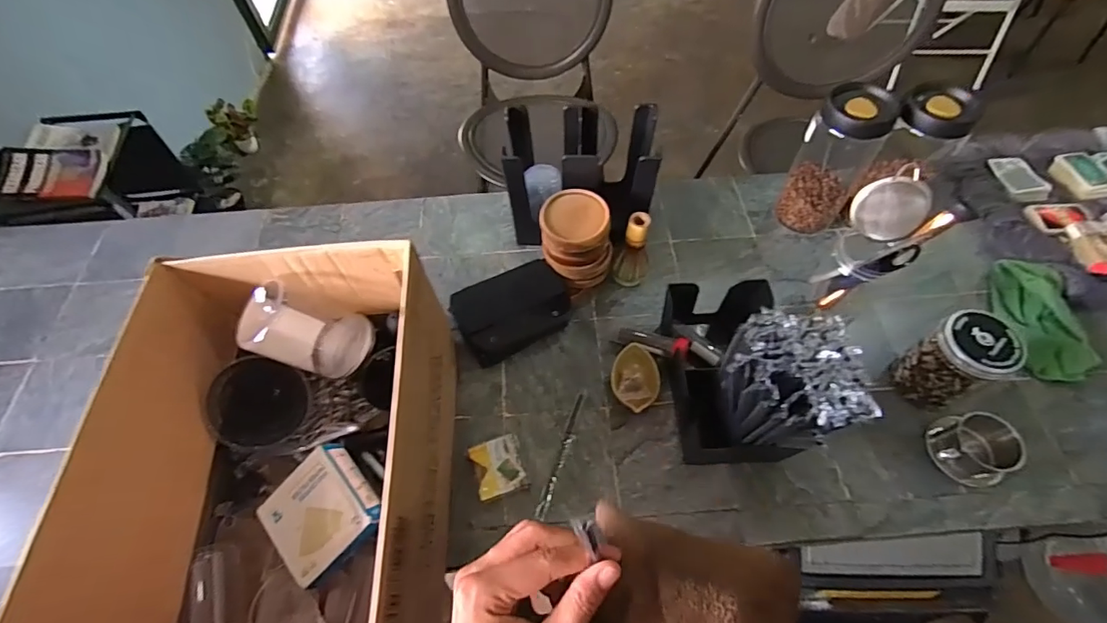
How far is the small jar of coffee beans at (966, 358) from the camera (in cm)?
64.0
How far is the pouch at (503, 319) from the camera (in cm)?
75.3
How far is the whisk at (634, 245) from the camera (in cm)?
75.8
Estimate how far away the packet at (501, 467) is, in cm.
63.9
